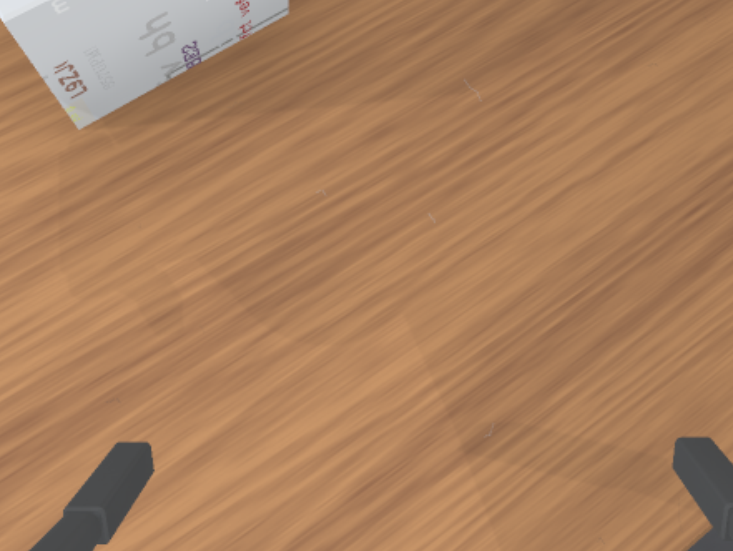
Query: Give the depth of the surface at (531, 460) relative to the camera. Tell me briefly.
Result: In camera coordinates, the surface at (531, 460) has a depth of 0.190 m.
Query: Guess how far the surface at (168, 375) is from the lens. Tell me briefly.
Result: The surface at (168, 375) sits 0.185 m from the camera.
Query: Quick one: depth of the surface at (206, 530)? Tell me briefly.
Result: The surface at (206, 530) lies at roughly 0.177 m from the camera.
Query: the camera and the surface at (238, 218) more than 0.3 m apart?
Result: No.
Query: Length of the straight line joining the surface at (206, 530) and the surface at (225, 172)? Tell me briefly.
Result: As the crow flies, the surface at (206, 530) to the surface at (225, 172) is 0.098 m.
